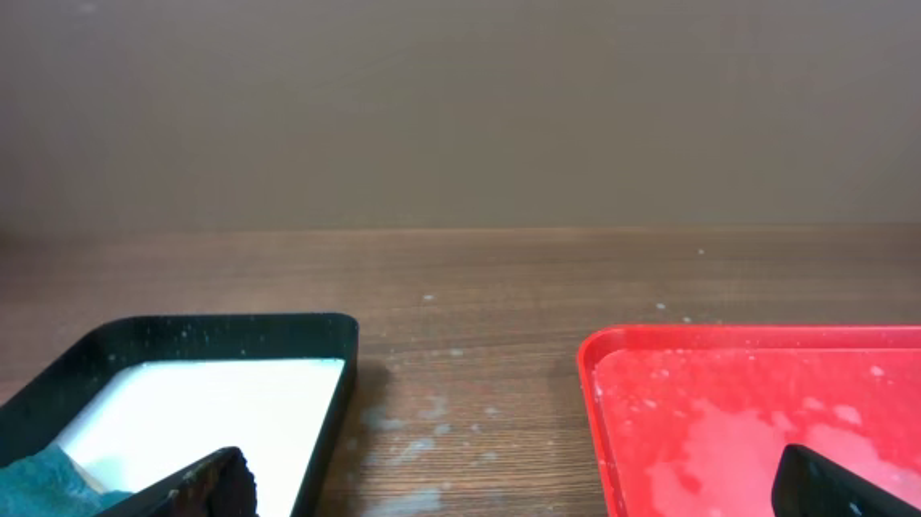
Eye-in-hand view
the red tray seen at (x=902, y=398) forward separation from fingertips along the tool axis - 223 millimetres.
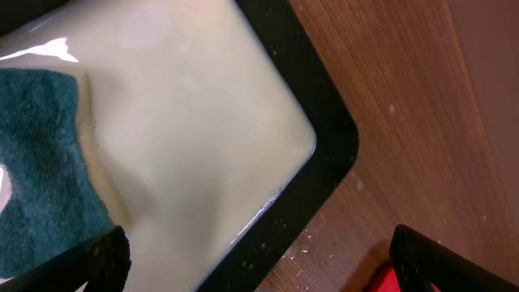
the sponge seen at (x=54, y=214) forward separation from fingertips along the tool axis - 28 millimetres.
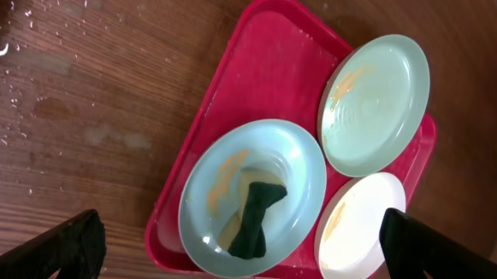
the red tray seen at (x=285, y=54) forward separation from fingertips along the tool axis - 231 millimetres.
